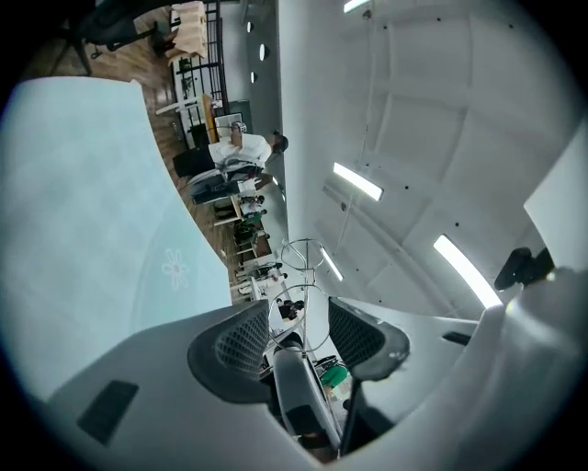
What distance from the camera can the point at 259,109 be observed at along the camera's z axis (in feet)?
13.224

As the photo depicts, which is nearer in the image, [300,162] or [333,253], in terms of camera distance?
[300,162]

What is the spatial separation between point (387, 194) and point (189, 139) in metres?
4.281

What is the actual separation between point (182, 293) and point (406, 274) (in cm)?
333.5

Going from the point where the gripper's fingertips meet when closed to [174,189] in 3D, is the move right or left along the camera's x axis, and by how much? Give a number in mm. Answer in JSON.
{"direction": "left", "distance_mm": 543}

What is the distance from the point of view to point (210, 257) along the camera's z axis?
2.424 ft

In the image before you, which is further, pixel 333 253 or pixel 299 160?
pixel 333 253

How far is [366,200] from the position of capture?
298.5 centimetres

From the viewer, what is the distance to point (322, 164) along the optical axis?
11.723ft

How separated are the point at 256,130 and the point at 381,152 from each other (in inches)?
194.83

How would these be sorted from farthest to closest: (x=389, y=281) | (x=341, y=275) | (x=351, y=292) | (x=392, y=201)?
1. (x=351, y=292)
2. (x=341, y=275)
3. (x=389, y=281)
4. (x=392, y=201)

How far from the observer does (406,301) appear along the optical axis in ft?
8.125

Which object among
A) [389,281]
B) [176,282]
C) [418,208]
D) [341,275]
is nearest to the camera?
[176,282]

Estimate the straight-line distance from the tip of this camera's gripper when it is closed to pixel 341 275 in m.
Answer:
3.934

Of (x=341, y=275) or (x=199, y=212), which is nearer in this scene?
(x=199, y=212)

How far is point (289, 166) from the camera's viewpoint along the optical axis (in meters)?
3.321

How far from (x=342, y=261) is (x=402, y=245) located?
90.27 inches

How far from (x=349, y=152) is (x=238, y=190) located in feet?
8.922

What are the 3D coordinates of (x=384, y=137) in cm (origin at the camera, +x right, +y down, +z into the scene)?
(172.8, -187.7, 212.9)

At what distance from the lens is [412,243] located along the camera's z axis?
85.98 inches

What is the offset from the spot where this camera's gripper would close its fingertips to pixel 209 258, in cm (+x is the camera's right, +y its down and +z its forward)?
(-50.4, 8.8, 59.9)

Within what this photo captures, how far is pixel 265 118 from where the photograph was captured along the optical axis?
4351 mm

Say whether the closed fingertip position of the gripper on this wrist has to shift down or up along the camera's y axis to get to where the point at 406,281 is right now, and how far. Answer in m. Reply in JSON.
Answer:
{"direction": "down", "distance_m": 1.003}

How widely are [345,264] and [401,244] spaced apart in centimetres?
214.3

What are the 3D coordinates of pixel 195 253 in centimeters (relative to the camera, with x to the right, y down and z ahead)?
(-47.1, 9.4, 56.2)

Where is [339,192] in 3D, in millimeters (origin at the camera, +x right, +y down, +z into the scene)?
(1163, -1090, 3561)

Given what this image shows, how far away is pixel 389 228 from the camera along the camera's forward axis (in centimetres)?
261.4
